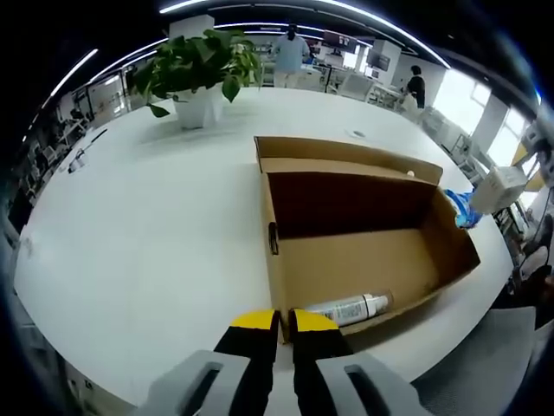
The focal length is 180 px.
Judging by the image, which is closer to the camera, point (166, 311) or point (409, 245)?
point (166, 311)

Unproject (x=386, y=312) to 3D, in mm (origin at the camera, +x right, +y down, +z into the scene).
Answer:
(122, 104, 178)

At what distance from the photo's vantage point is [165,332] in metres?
0.151

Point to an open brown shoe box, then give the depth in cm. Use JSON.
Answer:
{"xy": [346, 260], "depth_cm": 23.0}

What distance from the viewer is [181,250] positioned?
0.214 meters

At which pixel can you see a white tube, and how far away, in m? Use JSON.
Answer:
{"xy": [350, 308], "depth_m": 0.165}

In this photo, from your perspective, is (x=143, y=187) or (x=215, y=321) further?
(x=143, y=187)

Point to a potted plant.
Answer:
(199, 65)

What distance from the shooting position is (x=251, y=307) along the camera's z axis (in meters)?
0.187

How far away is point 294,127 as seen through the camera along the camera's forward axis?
1.482ft

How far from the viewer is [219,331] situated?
0.165m

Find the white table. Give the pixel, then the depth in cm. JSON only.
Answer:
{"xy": [156, 225], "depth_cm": 23.0}

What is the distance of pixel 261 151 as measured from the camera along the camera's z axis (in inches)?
11.89

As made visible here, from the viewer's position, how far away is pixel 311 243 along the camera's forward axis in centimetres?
23.9

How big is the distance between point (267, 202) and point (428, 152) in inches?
32.56

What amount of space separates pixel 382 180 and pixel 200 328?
28.3 centimetres

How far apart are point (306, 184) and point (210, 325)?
0.190 metres

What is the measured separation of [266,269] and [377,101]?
317.3cm

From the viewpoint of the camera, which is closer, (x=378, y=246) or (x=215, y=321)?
(x=215, y=321)

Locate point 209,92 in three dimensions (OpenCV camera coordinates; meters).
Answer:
(-0.191, -0.335, 0.338)

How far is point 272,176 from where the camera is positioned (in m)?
0.182
